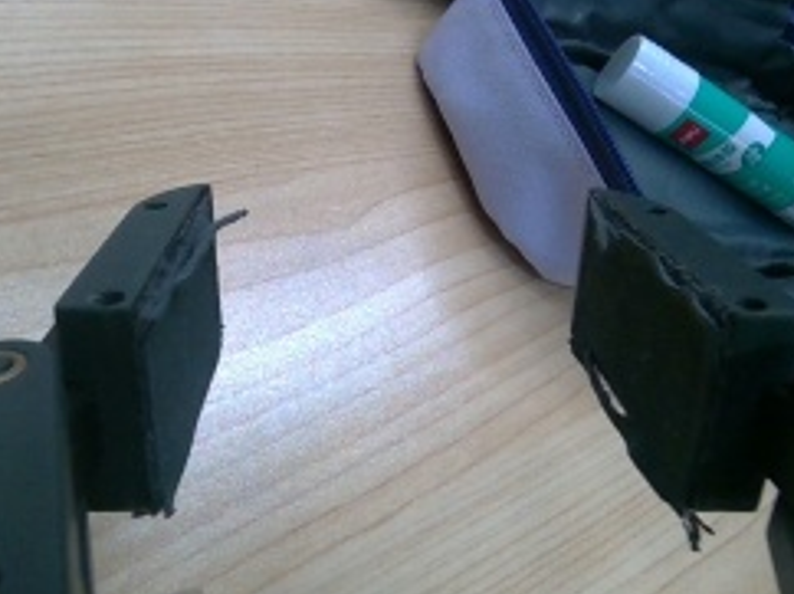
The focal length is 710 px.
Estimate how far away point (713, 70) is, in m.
0.304
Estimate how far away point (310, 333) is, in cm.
16.3
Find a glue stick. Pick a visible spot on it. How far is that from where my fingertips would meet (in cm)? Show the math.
Where the fingertips would meet: pixel (385, 222), depth ≈ 10.8 cm
Glue stick: pixel (651, 86), depth ≈ 24.4 cm
Forward = object depth - fingertip depth = 24.4 - 10.8 = 13.6 cm
Right of the fingertips ≈ 9.7 cm
Down from the fingertips ≈ -5.2 cm
Total distance = √(forward² + right² + down²) = √(13.6² + 9.7² + (-5.2)²) = 17.5 cm
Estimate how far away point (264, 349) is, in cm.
15.6
